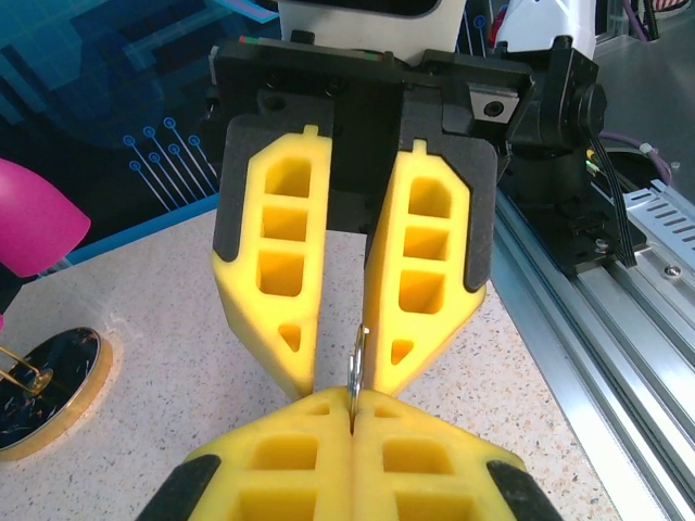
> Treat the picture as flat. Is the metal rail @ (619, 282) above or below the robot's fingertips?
Above.
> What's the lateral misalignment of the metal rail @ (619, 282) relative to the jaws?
8.2 in to the right.
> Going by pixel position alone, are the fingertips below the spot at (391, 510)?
Nope.
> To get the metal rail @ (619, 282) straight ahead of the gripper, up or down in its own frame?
Down.
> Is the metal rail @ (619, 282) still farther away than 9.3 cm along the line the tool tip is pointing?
Yep.
